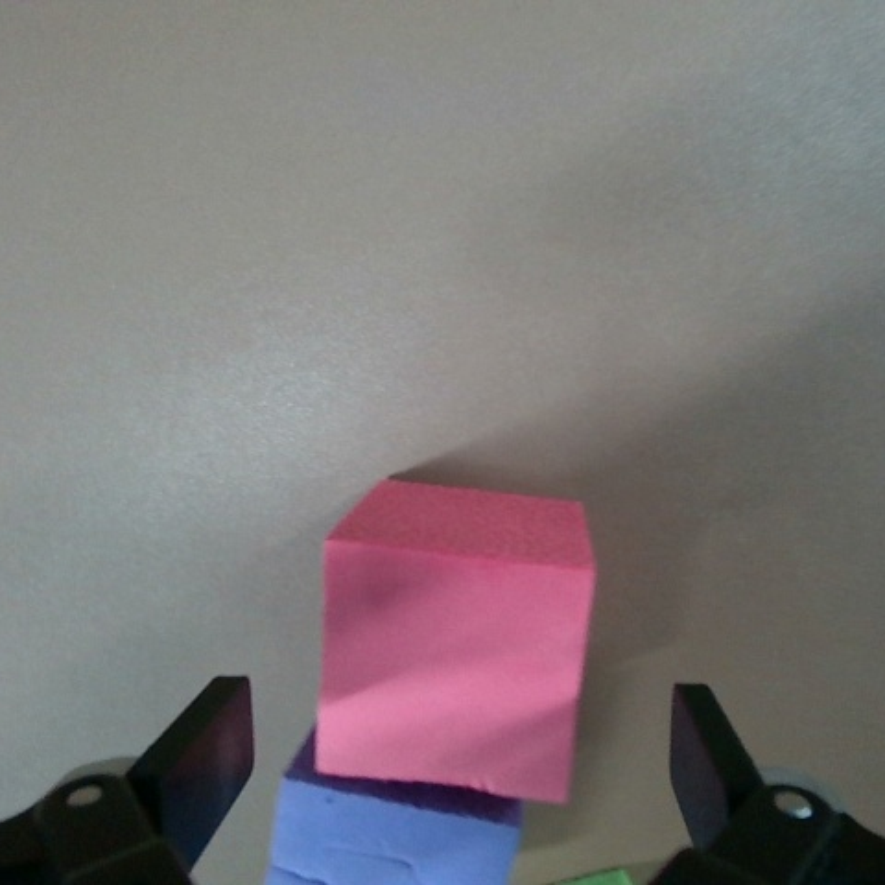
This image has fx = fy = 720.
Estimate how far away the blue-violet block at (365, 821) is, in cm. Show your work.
Real size ~ 6.0 cm
Edges: (276, 808), (519, 844)
Size in pixels = sqrt((519 - 276)**2 + (844 - 808)**2) = 246 px
Distance = focal length * real size / size in pixels = 720 * 6.0 / 246 = 17.6 cm
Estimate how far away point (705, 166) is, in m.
0.194
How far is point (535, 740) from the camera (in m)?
0.165
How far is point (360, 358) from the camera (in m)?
0.210
